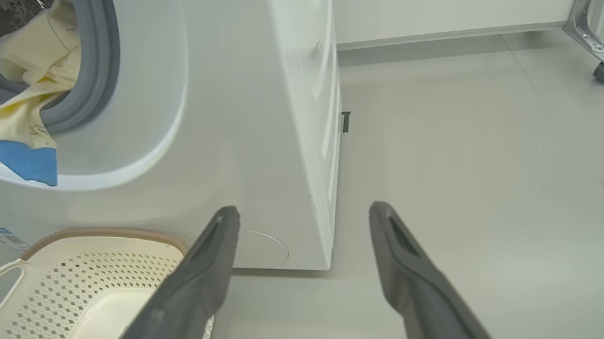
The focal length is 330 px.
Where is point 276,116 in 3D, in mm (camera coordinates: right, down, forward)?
(-22, -47, 291)

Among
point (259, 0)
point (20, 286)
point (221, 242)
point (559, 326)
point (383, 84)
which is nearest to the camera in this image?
point (221, 242)

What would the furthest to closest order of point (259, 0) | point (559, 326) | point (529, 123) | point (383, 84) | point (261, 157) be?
point (383, 84)
point (529, 123)
point (559, 326)
point (261, 157)
point (259, 0)

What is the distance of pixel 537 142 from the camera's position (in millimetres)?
624

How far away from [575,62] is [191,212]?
3.027ft

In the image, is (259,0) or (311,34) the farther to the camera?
(311,34)

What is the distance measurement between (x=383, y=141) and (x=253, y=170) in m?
0.424

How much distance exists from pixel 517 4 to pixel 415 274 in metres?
0.905

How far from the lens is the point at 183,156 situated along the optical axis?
0.343 metres

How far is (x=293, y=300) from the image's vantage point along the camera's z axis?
49.7 cm

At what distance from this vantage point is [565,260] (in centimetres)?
46.7

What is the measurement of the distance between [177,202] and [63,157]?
0.149m

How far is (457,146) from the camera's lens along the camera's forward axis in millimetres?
653

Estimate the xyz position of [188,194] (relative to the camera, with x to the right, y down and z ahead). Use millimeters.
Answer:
(-134, 29, 391)

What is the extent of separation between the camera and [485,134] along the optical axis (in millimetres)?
662

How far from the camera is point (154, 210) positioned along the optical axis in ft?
1.390

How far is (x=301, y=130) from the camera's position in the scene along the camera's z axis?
0.306m

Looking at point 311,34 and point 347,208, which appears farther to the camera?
point 347,208

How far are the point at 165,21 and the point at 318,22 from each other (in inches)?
8.70

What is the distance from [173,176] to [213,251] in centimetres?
31.0

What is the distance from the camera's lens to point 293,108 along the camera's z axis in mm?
285

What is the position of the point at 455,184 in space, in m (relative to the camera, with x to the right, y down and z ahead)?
(0.280, 0.026, 0.593)

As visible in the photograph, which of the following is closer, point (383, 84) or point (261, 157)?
point (261, 157)
